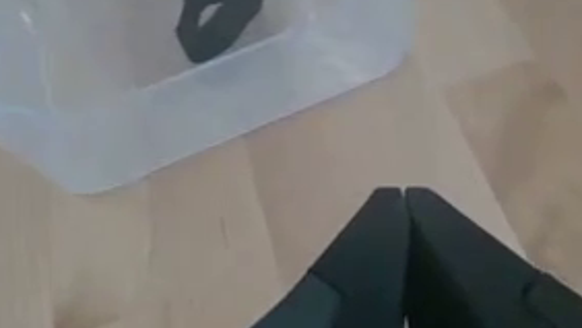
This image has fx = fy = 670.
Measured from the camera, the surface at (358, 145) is 29.4 cm away.
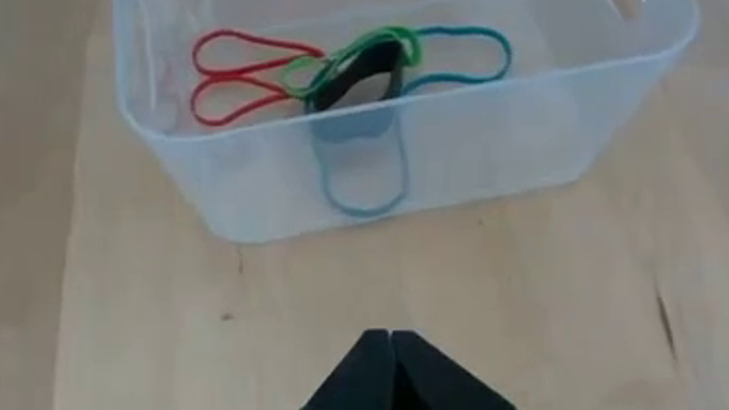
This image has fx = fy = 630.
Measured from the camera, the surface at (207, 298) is 24.9 cm away.
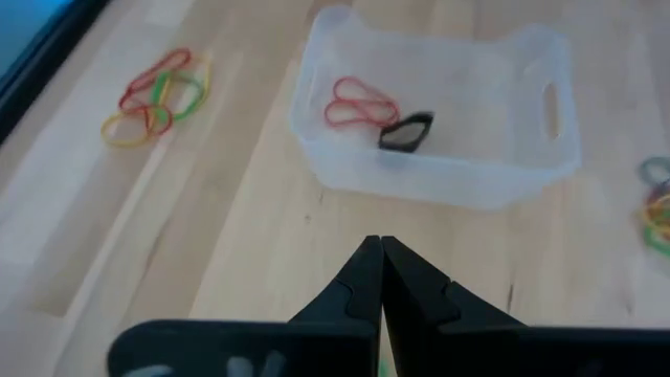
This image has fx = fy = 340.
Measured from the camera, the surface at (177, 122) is 32.9 cm away.
